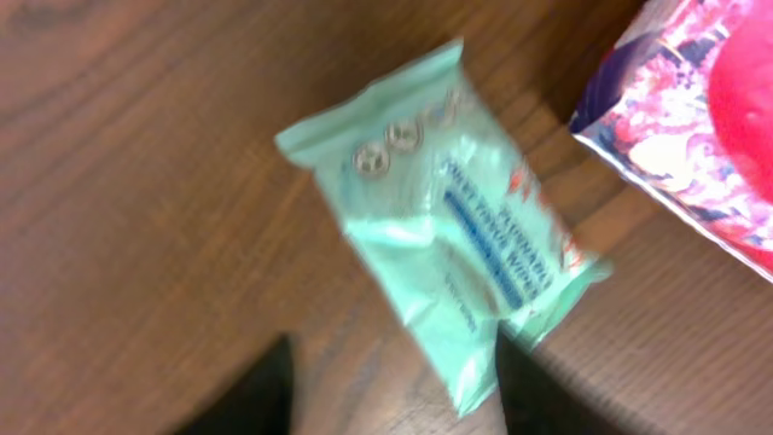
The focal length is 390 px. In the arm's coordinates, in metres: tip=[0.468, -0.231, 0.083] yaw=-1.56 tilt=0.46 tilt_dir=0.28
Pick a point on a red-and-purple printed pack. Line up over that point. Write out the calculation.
Red-and-purple printed pack: pixel (672, 119)
Where the gripper would land: (408, 294)
Error right in the image ≈ 0.083 m
Error up in the image ≈ 0.064 m
Image right, in the arm's axes = (cos(yaw), sin(yaw)) = (cos(-1.56), sin(-1.56)) = (0.011, -1.000)
Image up, in the arm's axes = (-sin(yaw), cos(yaw)) = (1.000, 0.011)
Move = error right × image right + error up × image up = 0.083 × (0.011, -1.000) + 0.064 × (1.000, 0.011) = (0.065, -0.082) m
Goal = tip + move = (0.468, -0.231) + (0.065, -0.082) = (0.533, -0.313) m
Length of the move = √(0.065² + (-0.082)²) = 0.105 m
Lined up before moving (within 0.02 m)? 0.105 ≥ 0.02, so no
